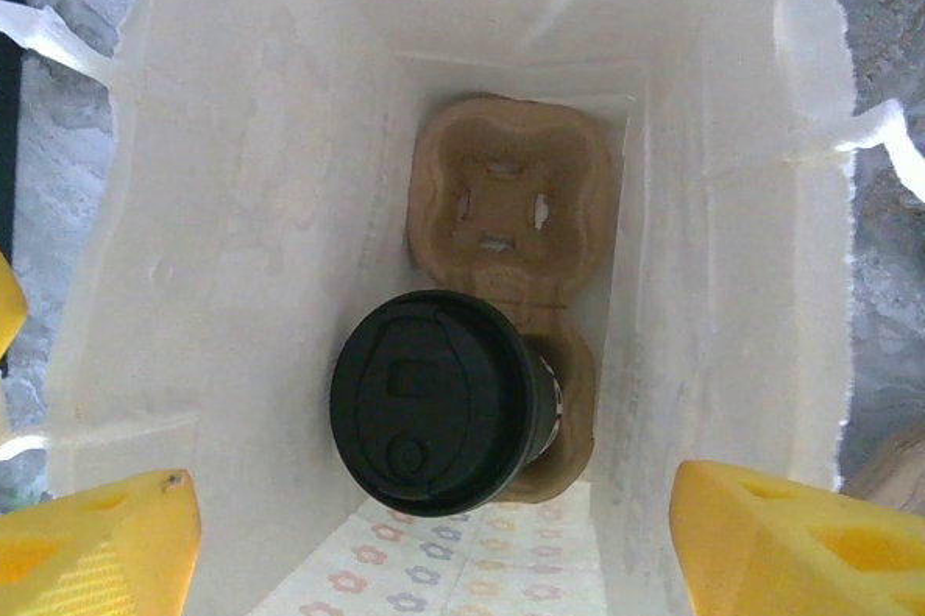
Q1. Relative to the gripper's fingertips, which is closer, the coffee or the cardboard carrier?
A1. the coffee

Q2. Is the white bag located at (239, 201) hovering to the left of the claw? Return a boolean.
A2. true

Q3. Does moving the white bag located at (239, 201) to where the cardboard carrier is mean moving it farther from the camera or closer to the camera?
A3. farther

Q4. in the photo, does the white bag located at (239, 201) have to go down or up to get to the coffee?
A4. down

